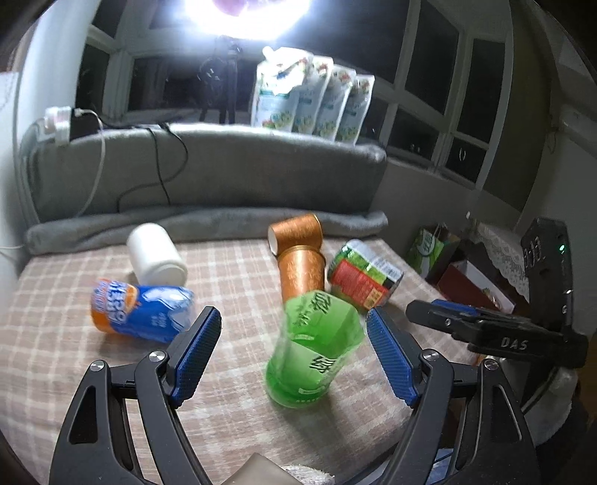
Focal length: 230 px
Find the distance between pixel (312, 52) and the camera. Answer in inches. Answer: 35.0
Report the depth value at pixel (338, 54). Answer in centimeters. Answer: 92.8
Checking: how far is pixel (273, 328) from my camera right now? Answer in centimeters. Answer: 28.5
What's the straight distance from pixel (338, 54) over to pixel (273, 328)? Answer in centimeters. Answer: 138.2
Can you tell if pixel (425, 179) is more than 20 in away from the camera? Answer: Yes
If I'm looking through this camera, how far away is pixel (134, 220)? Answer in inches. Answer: 13.6
